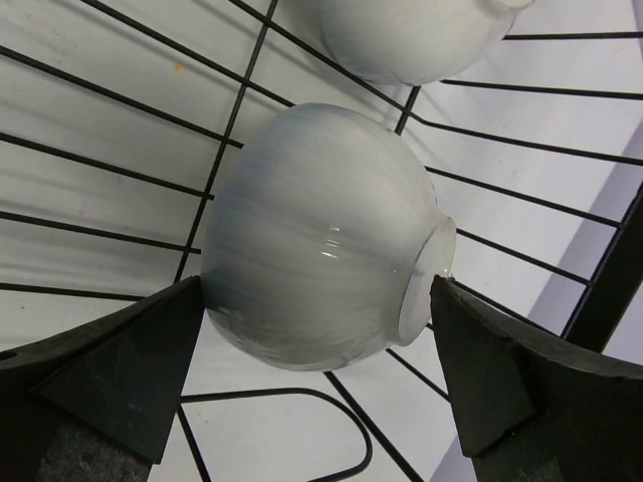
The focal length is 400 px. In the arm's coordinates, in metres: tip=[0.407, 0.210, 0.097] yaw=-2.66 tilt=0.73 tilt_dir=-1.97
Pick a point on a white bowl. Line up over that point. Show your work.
White bowl: pixel (329, 243)
Spot straight below the gripper: (315, 287)
Offset right in the image ≈ -0.009 m, after correcting for the viewing angle (in raw pixels, the point is right of the landing spot)
Offset up in the image ≈ 0.031 m
Image right, in the arm's axes = (cos(yaw), sin(yaw)) = (cos(-2.66), sin(-2.66)) = (-0.886, -0.463)
Image up, in the arm's axes = (-sin(yaw), cos(yaw)) = (0.463, -0.886)
Move = offset right × image right + offset up × image up = -0.009 × (-0.886, -0.463) + 0.031 × (0.463, -0.886) = (0.022, -0.023) m
Goal = tip + move = (0.407, 0.210) + (0.022, -0.023) = (0.429, 0.187) m
Length of the move = √(0.022² + (-0.023)²) = 0.032 m
Already lined up (within 0.02 m)? 0.032 ≥ 0.02, so no
